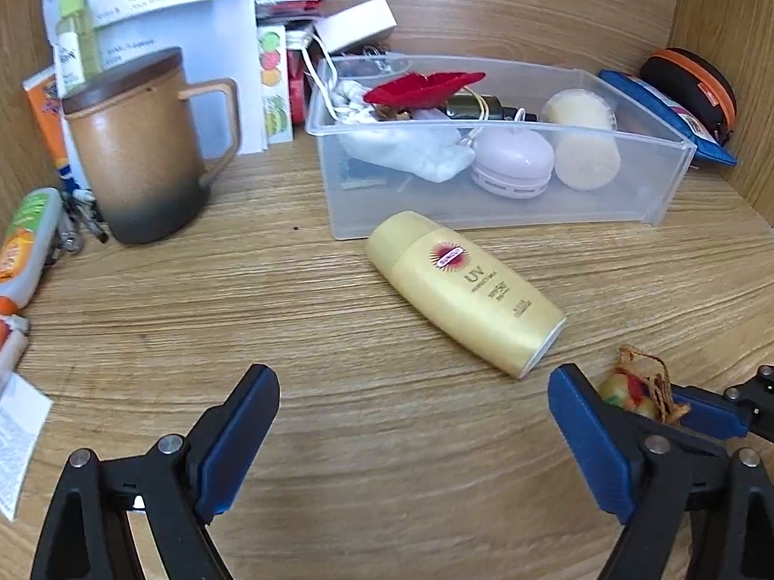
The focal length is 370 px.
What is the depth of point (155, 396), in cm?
13.1
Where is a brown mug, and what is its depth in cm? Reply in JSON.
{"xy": [149, 175], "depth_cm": 17.1}
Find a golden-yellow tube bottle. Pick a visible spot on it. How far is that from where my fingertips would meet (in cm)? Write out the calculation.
Where the fingertips would meet: pixel (414, 365), depth ≈ 13.1 cm
Golden-yellow tube bottle: pixel (452, 280), depth ≈ 16.2 cm
Forward = object depth − fingertip depth = 16.2 − 13.1 = 3.1 cm
Right of the fingertips ≈ 1.7 cm
Down from the fingertips ≈ -3.0 cm
Total distance = √(forward² + right² + down²) = √(3.1² + 1.7² + (-3.0)²) = 4.6 cm
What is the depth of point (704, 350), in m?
0.17
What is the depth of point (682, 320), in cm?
18.2
